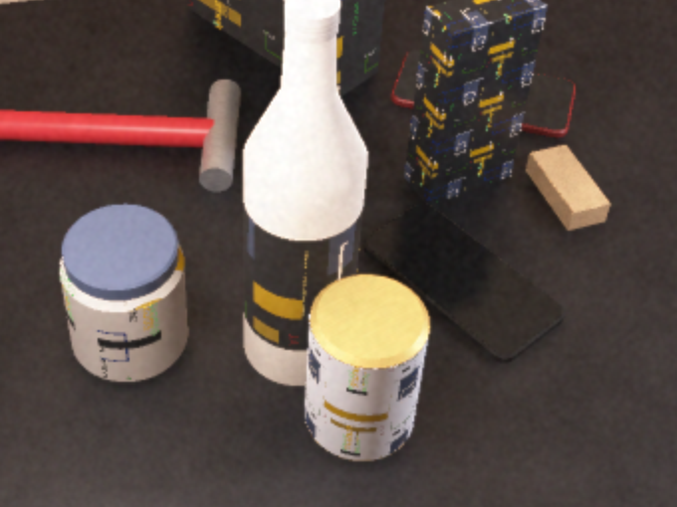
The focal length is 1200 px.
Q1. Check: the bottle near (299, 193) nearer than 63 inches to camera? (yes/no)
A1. yes

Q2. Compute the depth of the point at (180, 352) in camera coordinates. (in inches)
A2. 33.4

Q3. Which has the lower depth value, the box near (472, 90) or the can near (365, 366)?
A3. can

